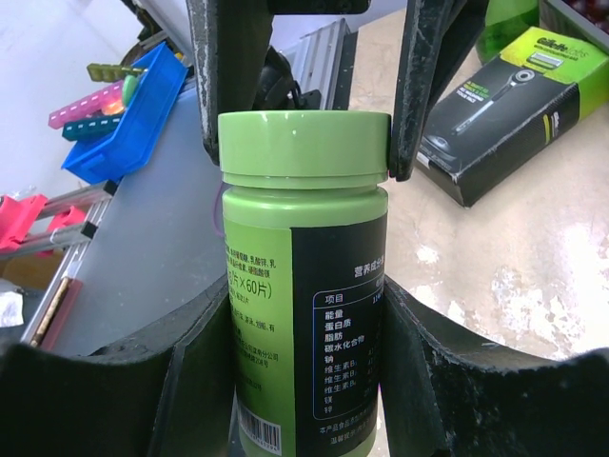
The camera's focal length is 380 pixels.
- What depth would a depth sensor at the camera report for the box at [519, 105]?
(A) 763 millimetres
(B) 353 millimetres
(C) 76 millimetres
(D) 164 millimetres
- B
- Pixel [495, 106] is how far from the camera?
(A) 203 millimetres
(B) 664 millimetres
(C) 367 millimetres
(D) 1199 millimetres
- C
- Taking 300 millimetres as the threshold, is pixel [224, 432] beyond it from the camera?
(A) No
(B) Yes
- A
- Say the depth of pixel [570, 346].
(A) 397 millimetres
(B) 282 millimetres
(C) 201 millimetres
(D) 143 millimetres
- B
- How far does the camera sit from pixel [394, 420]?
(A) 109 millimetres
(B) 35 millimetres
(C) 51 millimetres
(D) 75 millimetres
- A
